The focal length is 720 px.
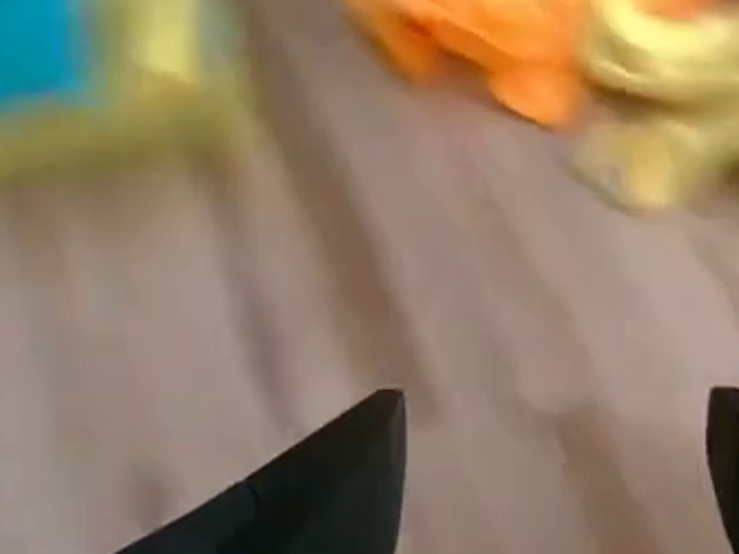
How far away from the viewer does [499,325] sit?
0.401 metres

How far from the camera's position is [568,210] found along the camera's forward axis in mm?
430

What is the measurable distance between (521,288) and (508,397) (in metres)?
0.066

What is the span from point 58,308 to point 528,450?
0.269m

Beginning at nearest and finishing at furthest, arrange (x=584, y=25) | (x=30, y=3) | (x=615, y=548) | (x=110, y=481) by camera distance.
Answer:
(x=615, y=548) < (x=110, y=481) < (x=30, y=3) < (x=584, y=25)

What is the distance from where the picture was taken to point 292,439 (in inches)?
15.11

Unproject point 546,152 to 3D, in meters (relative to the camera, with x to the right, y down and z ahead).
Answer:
(0.114, -0.080, 0.451)

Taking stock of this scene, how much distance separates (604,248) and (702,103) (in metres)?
0.111

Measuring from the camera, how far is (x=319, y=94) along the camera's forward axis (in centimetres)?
48.6

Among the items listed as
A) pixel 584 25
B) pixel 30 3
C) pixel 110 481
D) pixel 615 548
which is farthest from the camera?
pixel 584 25

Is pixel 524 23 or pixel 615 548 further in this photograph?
pixel 524 23

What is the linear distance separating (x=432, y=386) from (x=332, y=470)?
1.039 feet

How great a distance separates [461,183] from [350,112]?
9.0cm

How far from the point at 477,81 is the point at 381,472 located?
428 mm

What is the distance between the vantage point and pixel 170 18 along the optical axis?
431mm

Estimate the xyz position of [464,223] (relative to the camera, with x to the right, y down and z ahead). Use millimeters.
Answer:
(58, -32, 433)

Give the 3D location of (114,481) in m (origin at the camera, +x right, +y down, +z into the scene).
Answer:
(-0.125, 0.103, 0.383)

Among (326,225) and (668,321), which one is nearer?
(668,321)

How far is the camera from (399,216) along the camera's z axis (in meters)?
0.439

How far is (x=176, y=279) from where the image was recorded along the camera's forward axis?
1.418ft

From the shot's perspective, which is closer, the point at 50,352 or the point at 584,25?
the point at 50,352

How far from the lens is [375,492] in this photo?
86 mm

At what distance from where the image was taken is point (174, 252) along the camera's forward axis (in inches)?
17.35
